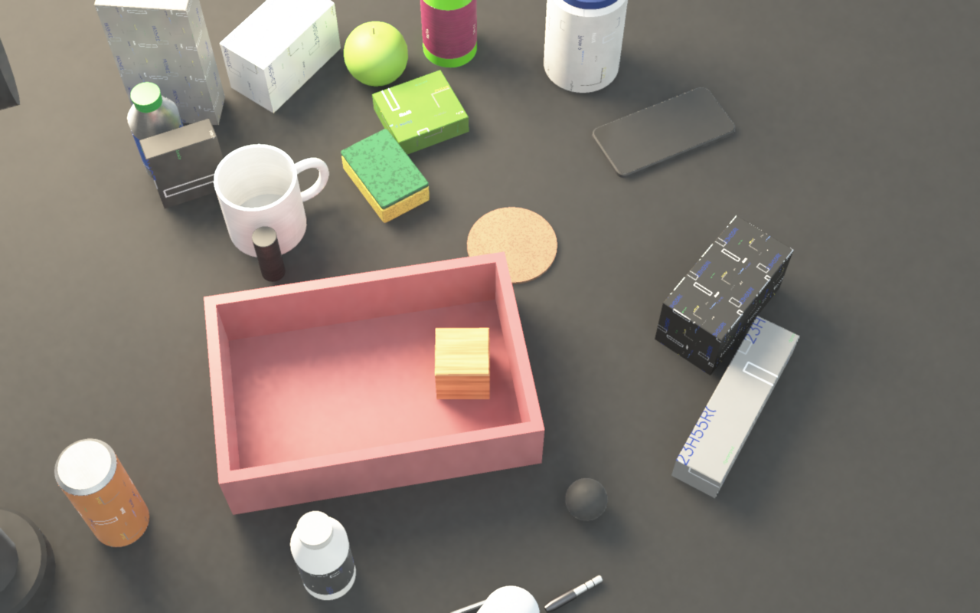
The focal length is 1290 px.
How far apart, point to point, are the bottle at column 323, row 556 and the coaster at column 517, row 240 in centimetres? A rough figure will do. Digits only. 43
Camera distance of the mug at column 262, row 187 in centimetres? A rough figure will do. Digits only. 140
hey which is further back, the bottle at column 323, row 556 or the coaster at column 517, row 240 coaster
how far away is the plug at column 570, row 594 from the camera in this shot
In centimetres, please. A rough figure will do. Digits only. 118
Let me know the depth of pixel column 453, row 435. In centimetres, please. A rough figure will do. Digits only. 119
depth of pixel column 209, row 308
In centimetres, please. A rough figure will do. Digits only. 126
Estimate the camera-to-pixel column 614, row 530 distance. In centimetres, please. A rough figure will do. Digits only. 122
